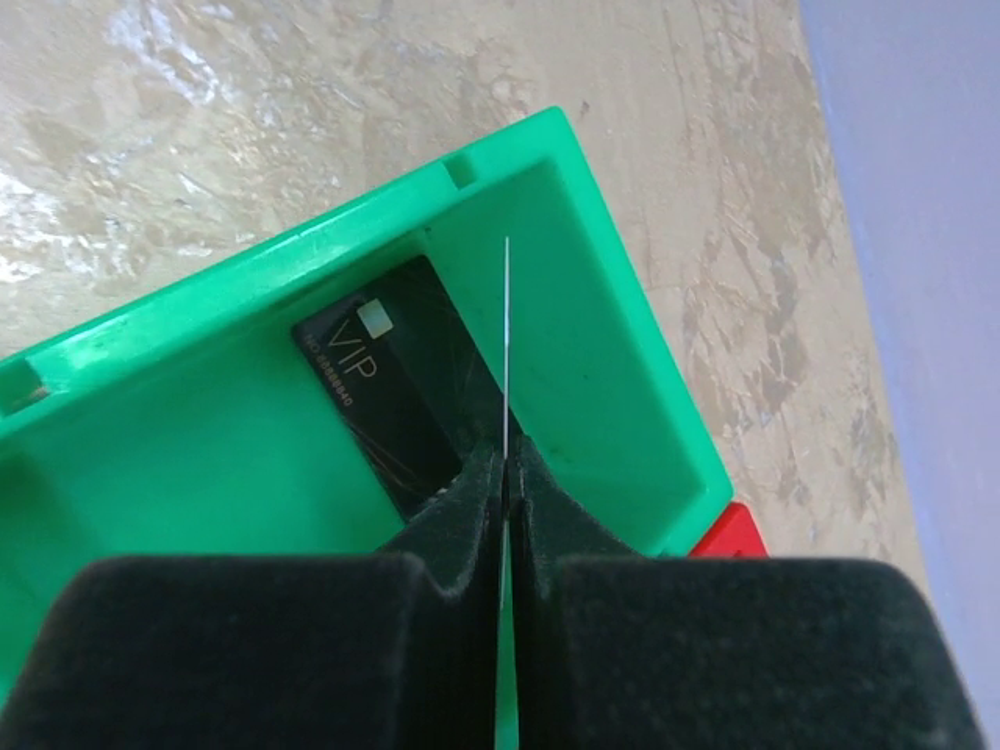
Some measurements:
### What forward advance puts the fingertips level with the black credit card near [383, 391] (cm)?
3.8 centimeters

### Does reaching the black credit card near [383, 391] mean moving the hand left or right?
left

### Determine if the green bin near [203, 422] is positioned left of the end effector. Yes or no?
yes

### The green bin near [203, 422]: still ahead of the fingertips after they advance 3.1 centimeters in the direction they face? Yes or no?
no

